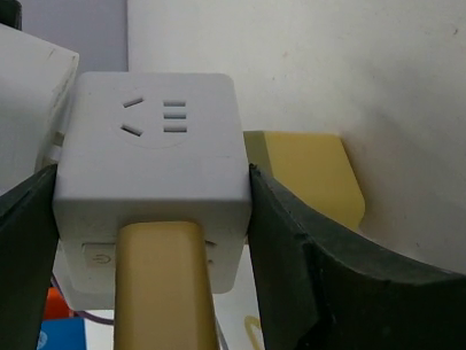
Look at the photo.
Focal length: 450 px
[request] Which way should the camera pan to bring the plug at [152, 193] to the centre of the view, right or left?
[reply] left
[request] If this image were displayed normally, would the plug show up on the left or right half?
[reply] left
